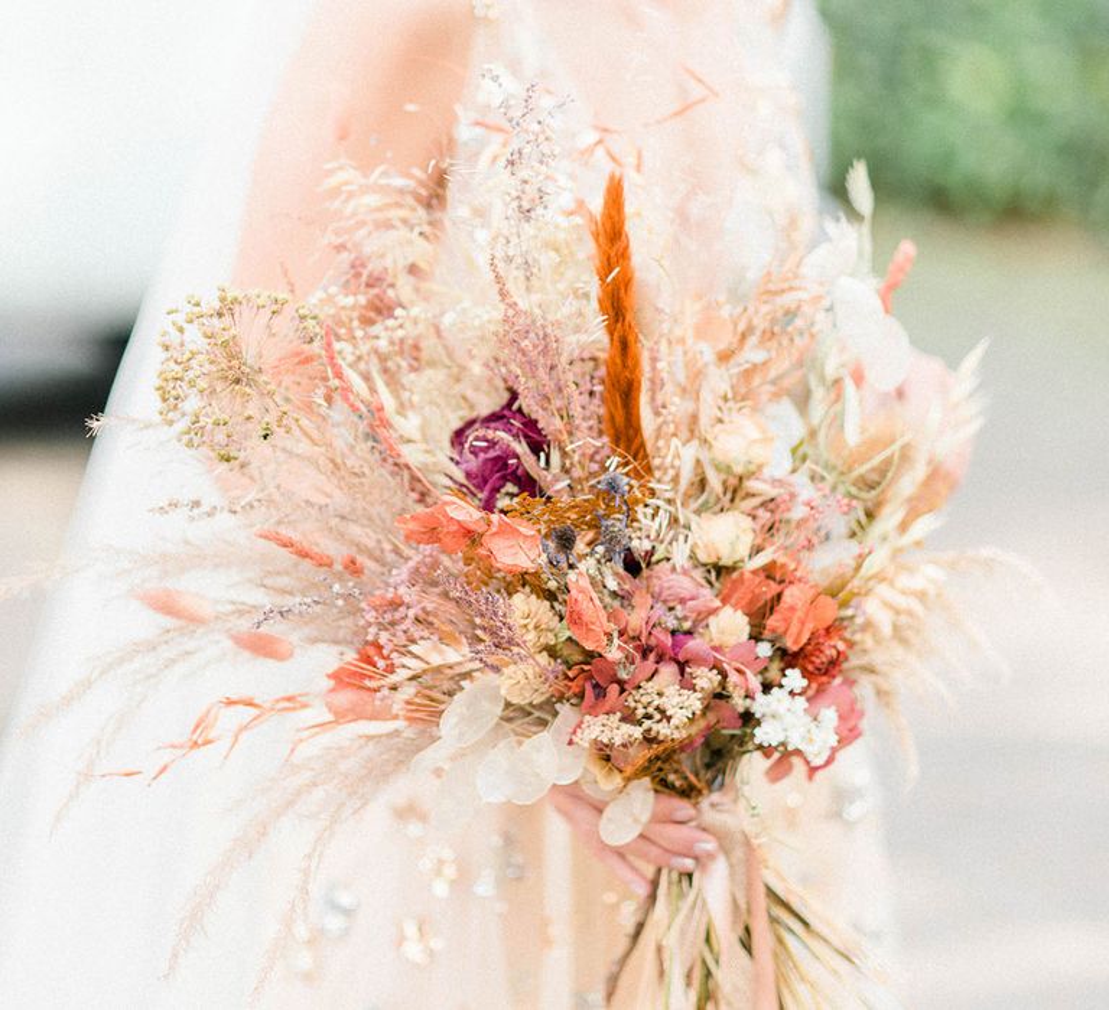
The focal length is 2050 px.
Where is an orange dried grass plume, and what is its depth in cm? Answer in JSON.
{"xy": [620, 331], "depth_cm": 112.4}
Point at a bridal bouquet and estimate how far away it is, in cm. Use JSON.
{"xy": [579, 528], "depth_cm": 114.7}
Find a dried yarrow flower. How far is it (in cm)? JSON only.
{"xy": [238, 371], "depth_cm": 110.6}
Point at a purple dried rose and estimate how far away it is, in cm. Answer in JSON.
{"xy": [497, 452], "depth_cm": 117.7}
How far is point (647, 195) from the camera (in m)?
1.218
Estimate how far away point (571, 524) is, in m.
1.142
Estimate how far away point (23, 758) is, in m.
1.424
